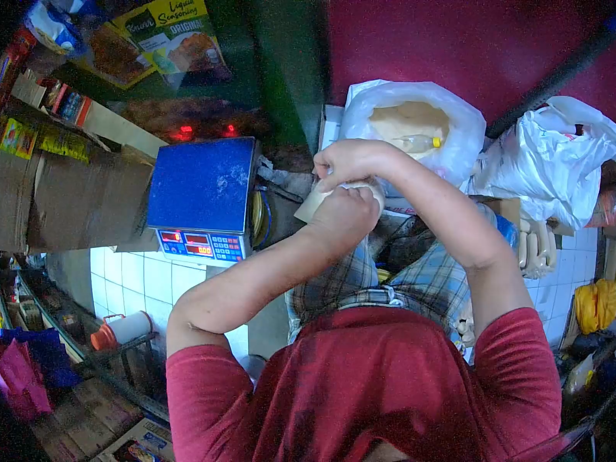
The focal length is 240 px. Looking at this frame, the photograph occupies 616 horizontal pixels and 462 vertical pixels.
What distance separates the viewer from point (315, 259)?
277 mm

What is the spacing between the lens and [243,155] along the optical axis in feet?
1.67

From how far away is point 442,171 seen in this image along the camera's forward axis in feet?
1.64

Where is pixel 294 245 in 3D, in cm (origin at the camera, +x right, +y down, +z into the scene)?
(-1.6, 1.7, 28.1)

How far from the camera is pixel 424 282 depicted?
18.08 inches

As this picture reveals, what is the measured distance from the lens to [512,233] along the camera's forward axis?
0.50 metres

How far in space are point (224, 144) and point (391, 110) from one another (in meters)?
0.48

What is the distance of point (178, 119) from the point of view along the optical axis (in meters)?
0.56

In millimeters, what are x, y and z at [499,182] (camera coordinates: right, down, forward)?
(630, -155, 581)

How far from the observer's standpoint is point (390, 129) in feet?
2.18

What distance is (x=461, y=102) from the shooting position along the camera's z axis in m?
0.43

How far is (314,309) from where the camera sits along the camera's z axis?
430 millimetres

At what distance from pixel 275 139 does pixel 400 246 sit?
0.52 meters

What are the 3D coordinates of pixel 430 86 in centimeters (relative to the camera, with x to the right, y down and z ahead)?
(28.5, -34.2, 42.8)
